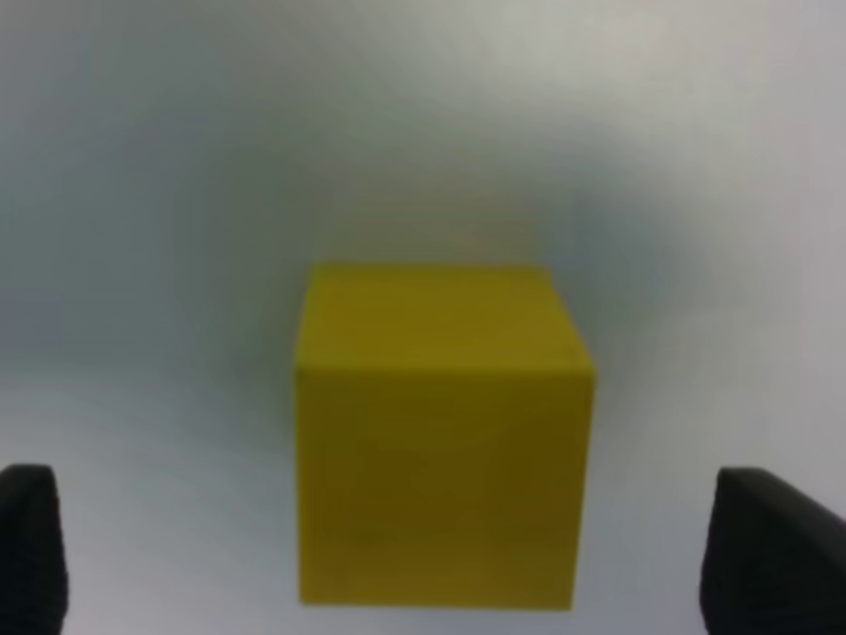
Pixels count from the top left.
The distance from the gripper fingertips to the yellow cube is what?
Approximately 0.018 m.

